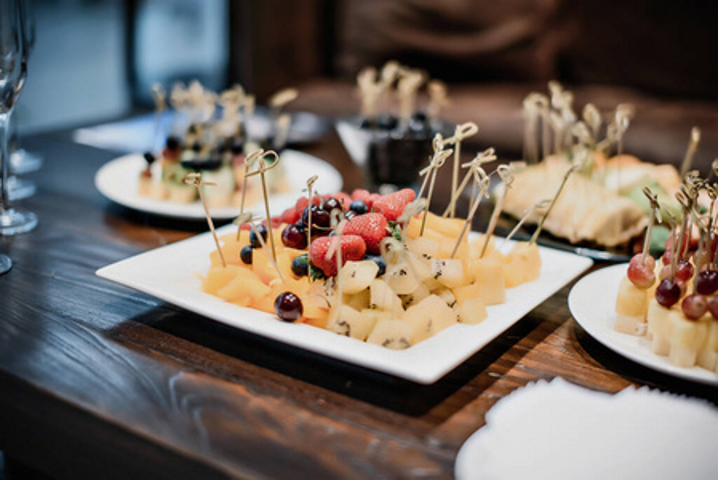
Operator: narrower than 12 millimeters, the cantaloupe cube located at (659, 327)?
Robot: No.
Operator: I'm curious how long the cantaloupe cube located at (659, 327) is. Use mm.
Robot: 38 millimeters.
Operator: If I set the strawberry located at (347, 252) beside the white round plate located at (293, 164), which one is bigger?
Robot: The white round plate.
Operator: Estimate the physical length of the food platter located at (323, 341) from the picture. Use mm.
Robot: 347 millimeters.
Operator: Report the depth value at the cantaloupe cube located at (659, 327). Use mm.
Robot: 823 millimeters.
